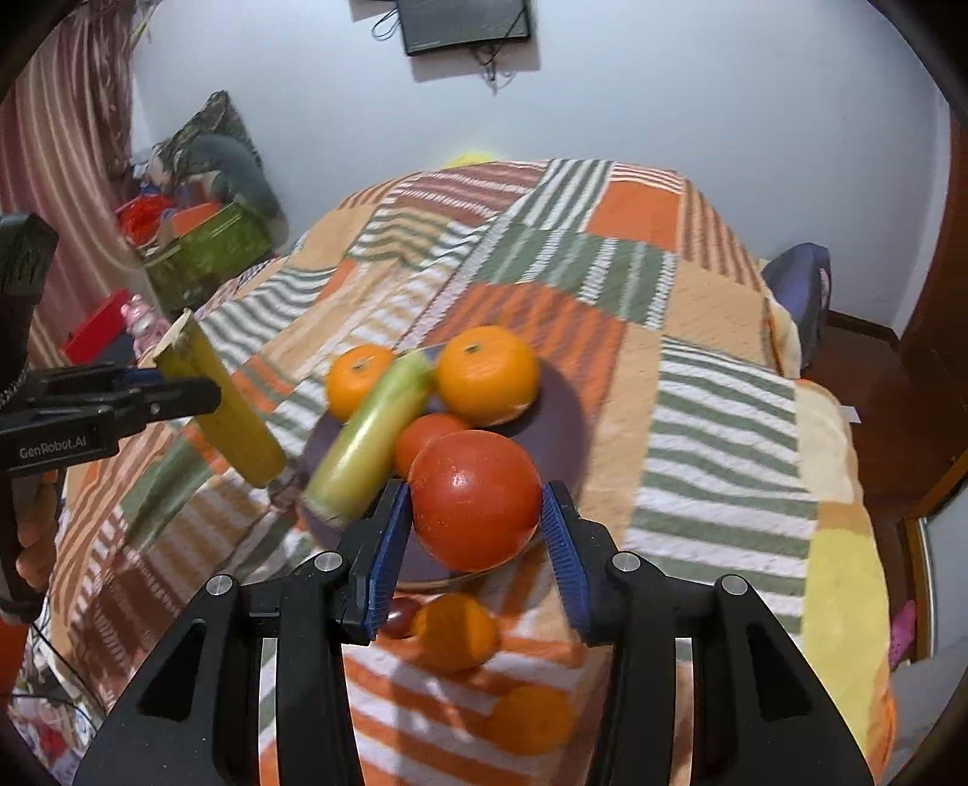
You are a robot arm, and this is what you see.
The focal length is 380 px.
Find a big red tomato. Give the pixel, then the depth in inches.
[475, 499], 4 in

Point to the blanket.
[714, 412]

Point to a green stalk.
[369, 442]

